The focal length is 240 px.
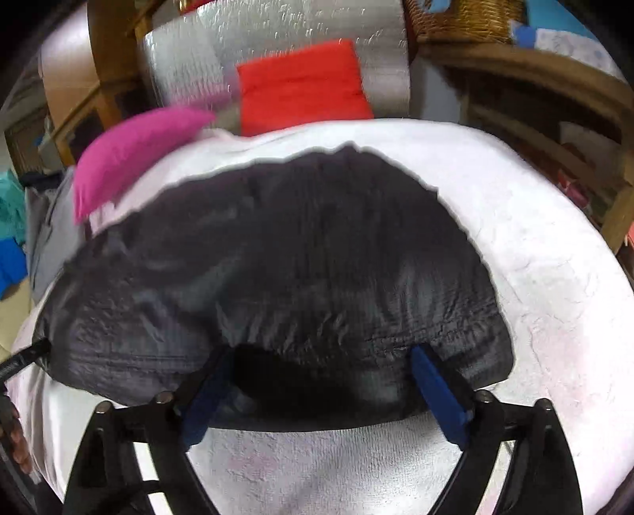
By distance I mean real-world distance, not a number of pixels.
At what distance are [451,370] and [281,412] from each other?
8.1 centimetres

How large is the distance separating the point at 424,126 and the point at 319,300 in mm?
544

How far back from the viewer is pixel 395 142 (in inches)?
14.53

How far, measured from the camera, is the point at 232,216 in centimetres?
18.3

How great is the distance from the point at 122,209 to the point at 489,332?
0.691 metres

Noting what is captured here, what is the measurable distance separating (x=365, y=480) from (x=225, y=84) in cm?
106.1

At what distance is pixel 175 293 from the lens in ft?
0.451

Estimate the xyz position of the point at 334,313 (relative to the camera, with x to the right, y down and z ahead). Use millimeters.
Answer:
(6, 18, 125)

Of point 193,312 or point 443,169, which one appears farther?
point 443,169

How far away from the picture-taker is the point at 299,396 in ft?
0.358

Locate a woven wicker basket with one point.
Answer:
(468,20)

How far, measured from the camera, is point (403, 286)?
0.129 metres

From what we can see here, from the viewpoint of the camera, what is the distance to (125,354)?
0.114 metres

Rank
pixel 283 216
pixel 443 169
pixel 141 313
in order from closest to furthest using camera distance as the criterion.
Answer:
pixel 141 313 → pixel 283 216 → pixel 443 169

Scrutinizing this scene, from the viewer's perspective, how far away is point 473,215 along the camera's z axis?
21.4 cm

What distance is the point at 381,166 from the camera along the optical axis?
0.215 meters

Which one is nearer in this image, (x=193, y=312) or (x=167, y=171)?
(x=193, y=312)

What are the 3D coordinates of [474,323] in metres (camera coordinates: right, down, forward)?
(0.085, 0.025, 0.114)
